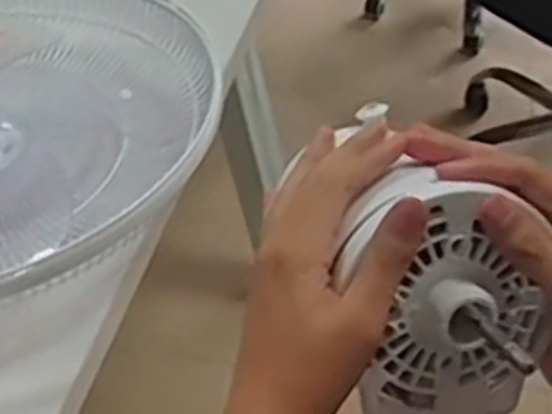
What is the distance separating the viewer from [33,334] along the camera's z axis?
68.9 centimetres

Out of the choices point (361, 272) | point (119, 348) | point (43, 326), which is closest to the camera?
point (361, 272)

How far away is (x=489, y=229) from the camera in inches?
17.42

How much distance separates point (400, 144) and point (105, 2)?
54.3 centimetres

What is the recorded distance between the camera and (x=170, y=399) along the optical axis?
158.6 cm

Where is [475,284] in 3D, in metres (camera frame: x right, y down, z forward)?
(0.094, 0.036, 0.457)

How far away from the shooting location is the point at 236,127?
1482 mm

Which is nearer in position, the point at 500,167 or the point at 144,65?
the point at 500,167

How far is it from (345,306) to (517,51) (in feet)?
6.771

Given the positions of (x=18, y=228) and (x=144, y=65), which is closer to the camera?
(x=18, y=228)

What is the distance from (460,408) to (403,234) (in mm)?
118

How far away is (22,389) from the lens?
0.653 meters

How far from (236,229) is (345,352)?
141.9 centimetres

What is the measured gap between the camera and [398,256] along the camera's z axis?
0.423 meters

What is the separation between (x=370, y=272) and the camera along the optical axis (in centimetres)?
42.1

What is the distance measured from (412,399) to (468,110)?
5.954ft

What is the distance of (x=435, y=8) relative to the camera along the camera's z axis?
8.448 feet

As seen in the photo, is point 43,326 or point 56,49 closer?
point 43,326

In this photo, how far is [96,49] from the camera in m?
0.935

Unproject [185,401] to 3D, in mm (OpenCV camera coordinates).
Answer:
(-148, 319, 1587)

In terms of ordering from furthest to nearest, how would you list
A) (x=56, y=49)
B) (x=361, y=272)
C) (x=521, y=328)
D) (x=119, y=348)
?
(x=119, y=348) > (x=56, y=49) > (x=521, y=328) > (x=361, y=272)

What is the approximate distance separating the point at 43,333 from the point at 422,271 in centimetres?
33.9

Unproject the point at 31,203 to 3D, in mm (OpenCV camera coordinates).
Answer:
(-186, -3, 734)
